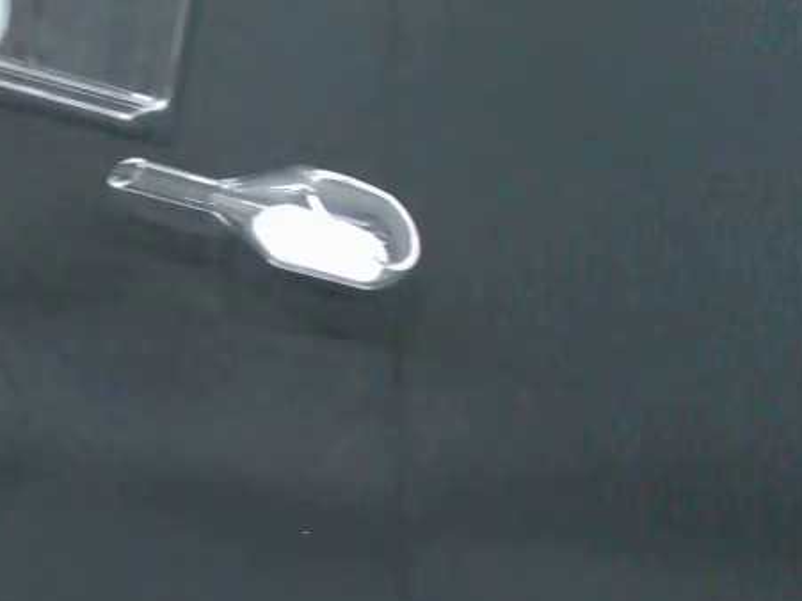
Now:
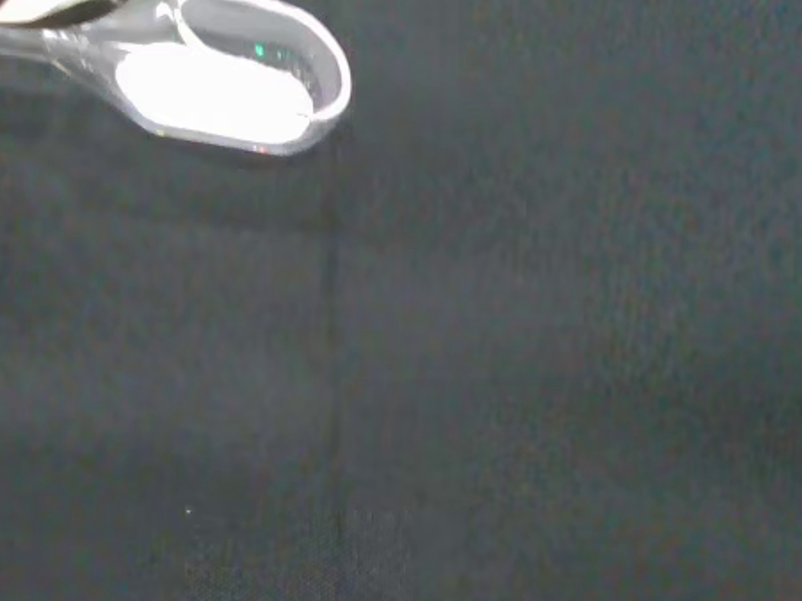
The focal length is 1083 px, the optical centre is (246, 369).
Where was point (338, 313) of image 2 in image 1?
[403, 404]
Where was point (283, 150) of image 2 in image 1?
[367, 286]
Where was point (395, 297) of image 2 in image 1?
[441, 396]
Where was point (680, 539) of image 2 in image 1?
[630, 577]
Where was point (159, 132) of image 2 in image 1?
[280, 266]
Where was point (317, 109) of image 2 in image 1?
[392, 261]
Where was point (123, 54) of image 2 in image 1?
[258, 210]
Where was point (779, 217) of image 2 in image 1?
[704, 359]
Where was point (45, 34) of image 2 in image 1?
[211, 193]
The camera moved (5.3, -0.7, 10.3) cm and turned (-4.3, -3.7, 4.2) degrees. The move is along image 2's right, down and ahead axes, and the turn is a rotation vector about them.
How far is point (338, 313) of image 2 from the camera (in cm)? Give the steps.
Same point in image 1: (403, 404)
Lens distortion: small
Without the rotation = (403, 404) rotated by (4.3, 3.7, -4.2) degrees = (474, 308)
Shift in x = 474 - 338 = 136 px
Pixels from centre = 474 - 246 = 228 px
Depth = (focal length * move right - pixels from centre * move ahead) / shift = (1083 * 5.3 - 228 * 10.3) / 136 = (5739.9 - 2348.4) / 136 = 3391.5 / 136 = 24.9 cm
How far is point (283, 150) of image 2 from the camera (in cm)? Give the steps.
Same point in image 1: (367, 286)
Lens distortion: small
Without the rotation = (367, 286) rotated by (4.3, 3.7, -4.2) degrees = (430, 191)
Shift in x = 430 - 283 = 147 px
Pixels from centre = 430 - 246 = 184 px
Depth = (focal length * move right - pixels from centre * move ahead) / shift = (1083 * 5.3 - 184 * 10.3) / 147 = (5739.9 - 1895.2) / 147 = 3844.7 / 147 = 26.2 cm
